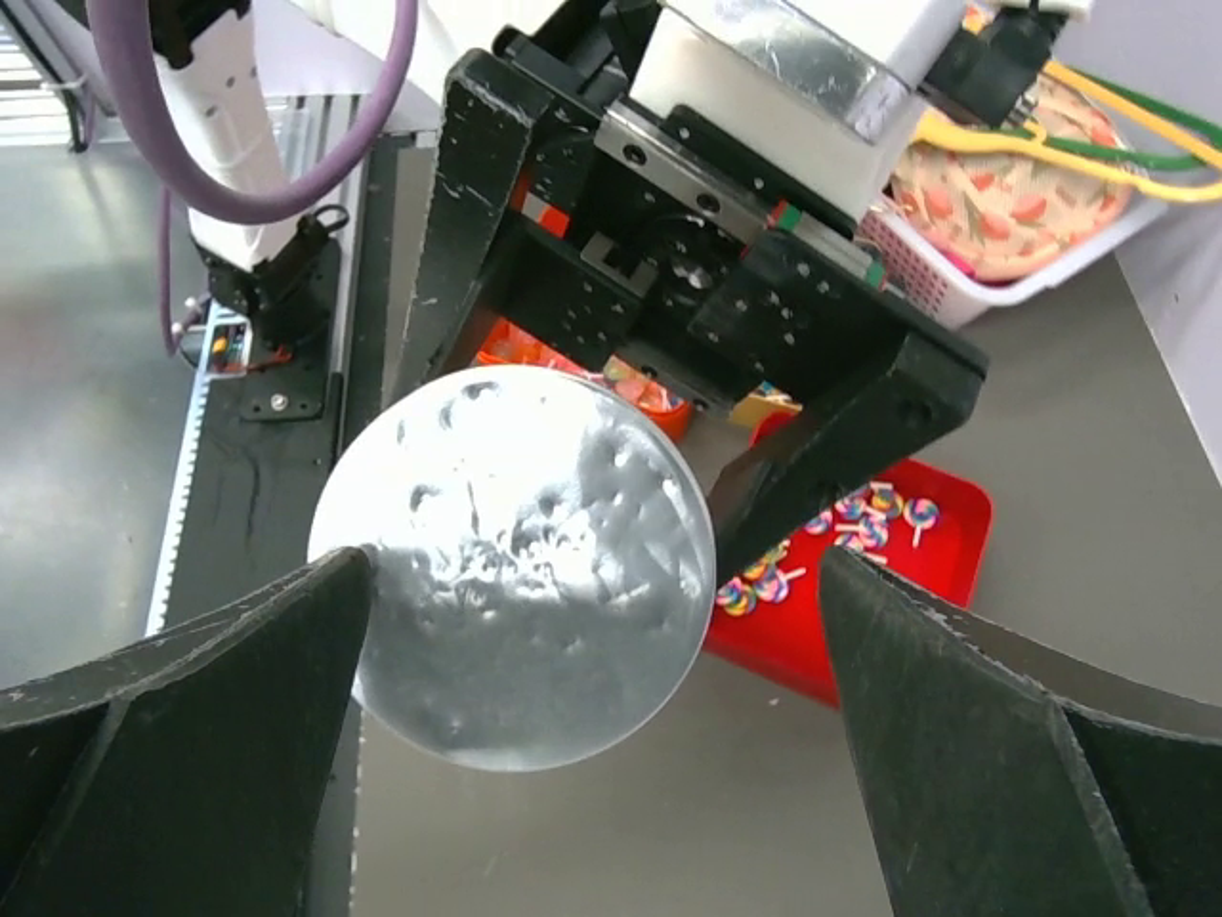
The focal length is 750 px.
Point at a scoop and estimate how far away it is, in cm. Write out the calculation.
Position in the image: (531, 524)
Opposite edges: (456, 373), (582, 760)
Size in pixels = √((582 - 456)² + (760 - 373)²) = 407 px
Real size ≈ 8.4 cm
Depth = focal length · real size / size in pixels = 750 · 8.4 / 407 = 15.5 cm
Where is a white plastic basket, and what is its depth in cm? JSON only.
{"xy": [936, 285], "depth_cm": 62.4}
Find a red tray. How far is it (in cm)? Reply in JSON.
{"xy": [774, 640], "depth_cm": 56.1}
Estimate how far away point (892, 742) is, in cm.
10.9
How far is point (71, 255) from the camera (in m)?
0.722
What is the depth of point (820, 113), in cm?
12.0
